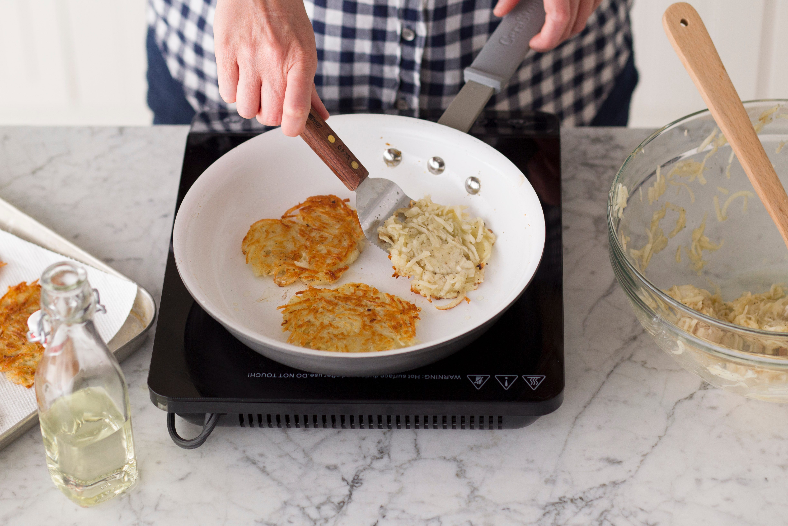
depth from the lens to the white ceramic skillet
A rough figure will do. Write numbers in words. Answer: Eighty-four centimetres.
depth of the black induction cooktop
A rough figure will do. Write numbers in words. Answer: Sixty-nine centimetres.
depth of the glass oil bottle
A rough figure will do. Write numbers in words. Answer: Sixty-four centimetres.
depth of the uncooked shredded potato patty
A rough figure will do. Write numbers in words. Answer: Seventy-eight centimetres.
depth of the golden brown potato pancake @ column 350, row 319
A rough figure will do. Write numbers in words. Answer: Seventy-two centimetres.
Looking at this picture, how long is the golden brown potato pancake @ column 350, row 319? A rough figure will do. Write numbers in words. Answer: Nine centimetres.
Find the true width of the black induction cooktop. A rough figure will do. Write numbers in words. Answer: Twenty-eight centimetres.
